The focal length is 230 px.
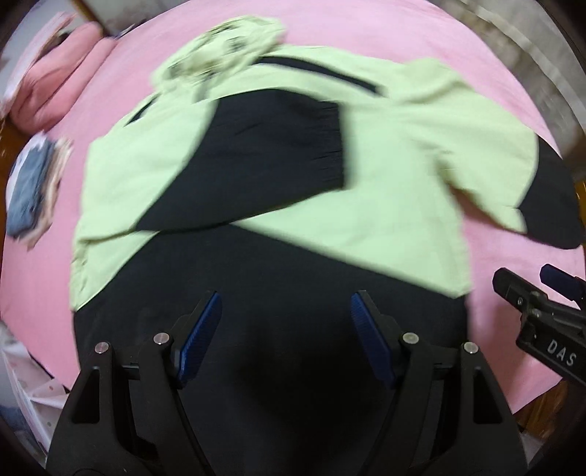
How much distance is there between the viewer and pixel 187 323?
8.7 cm

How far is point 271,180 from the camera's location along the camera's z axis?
23.3cm

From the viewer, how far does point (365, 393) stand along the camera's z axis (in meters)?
0.159

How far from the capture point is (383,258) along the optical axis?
0.649ft

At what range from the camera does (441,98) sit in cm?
21.2

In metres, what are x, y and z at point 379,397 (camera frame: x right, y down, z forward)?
(0.081, 0.144, 0.155)

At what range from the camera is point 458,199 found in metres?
0.205

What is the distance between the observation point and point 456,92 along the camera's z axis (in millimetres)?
202

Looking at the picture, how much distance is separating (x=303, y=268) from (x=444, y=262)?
0.144 meters

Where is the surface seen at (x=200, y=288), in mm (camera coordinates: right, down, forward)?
(-92, 51, 217)

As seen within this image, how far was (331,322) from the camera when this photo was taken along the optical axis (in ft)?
0.613

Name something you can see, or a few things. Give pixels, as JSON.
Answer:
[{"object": "bed", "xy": [329, 26]}]

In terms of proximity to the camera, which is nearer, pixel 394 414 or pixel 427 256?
pixel 394 414

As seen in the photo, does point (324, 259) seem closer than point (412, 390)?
No

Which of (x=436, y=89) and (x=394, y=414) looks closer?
(x=394, y=414)

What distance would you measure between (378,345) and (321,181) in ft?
0.583

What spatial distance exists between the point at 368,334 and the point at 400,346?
0.071 ft

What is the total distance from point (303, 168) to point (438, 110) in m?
0.207
